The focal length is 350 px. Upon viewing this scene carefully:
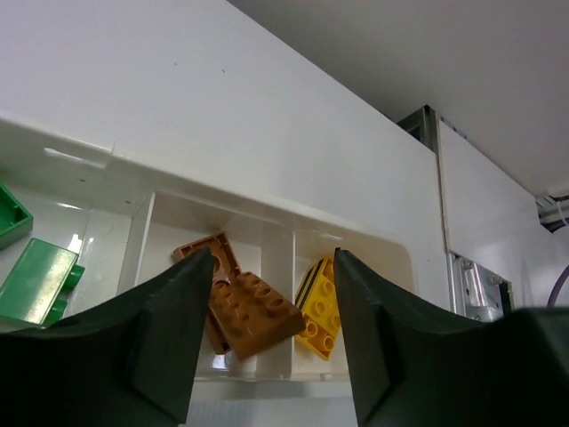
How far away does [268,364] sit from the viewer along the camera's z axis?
8.04 inches

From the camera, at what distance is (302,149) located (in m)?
0.307

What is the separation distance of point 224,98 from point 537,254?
523 mm

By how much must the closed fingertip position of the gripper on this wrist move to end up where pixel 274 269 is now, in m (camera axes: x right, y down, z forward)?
(-0.002, 0.017, 0.072)

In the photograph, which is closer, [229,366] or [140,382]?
[140,382]

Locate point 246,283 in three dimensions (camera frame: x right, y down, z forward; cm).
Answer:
(-2.2, 3.8, 19.0)

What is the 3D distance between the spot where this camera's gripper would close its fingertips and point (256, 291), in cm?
4.0

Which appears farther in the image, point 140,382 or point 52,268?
point 52,268

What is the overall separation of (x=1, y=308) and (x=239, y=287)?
102 mm

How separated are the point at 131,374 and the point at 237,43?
0.296 meters

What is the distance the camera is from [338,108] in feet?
1.177

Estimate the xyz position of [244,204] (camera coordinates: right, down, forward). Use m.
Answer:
(-0.023, -0.005, 0.184)

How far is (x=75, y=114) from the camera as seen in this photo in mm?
202

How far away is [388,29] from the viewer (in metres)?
0.378

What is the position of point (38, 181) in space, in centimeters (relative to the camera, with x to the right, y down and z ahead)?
(-11.8, -1.6, 16.4)

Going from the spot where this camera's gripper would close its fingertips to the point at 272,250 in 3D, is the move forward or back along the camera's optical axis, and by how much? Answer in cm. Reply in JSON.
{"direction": "forward", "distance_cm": 7.7}

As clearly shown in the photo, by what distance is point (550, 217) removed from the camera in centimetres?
57.7

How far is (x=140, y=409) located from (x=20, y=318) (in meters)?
0.088

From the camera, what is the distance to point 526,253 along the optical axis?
503 mm

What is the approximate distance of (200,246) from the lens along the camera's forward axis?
203 mm

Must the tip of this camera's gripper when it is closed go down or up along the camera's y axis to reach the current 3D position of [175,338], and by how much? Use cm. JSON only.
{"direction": "down", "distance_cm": 1.8}

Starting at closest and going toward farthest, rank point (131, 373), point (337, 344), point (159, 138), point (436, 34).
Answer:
point (131, 373), point (159, 138), point (337, 344), point (436, 34)

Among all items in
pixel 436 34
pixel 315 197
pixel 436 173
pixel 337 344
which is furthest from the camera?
pixel 436 173

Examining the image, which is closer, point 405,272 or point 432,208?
point 405,272

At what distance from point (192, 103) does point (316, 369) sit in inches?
8.15

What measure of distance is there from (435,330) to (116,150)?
0.460ft

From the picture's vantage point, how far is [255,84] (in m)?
0.299
